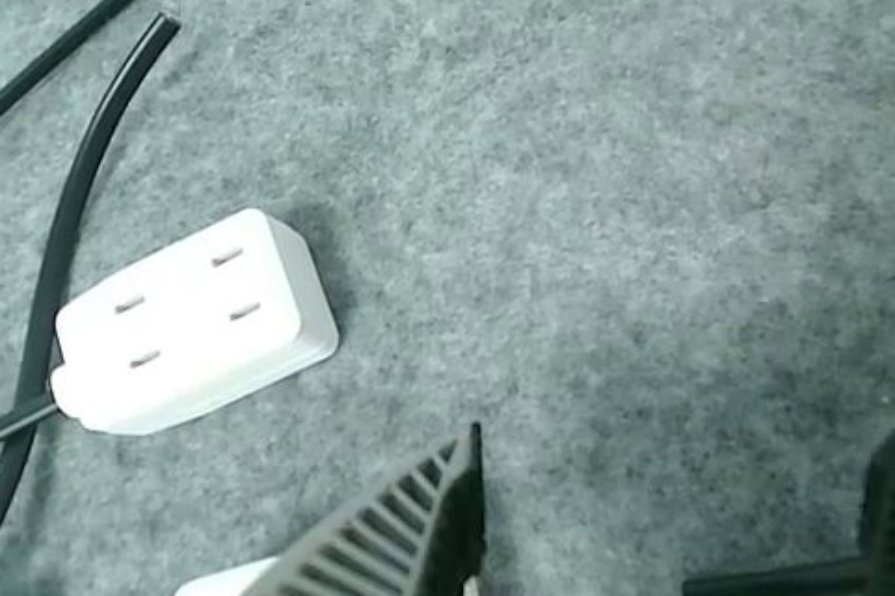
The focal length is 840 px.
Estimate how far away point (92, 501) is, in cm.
17.9
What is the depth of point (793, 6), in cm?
17.1
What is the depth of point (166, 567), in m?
0.172
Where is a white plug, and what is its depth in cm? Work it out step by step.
Position in the image: (220, 315)
Edge pixels: (53, 392), (314, 270)
Size in pixels = sqrt((314 - 53)^2 + (392 - 270)^2) = 288 px
Real size: about 5.7 cm
Depth = focal length * real size / size in pixels = 840 * 5.7 / 288 = 16.6 cm
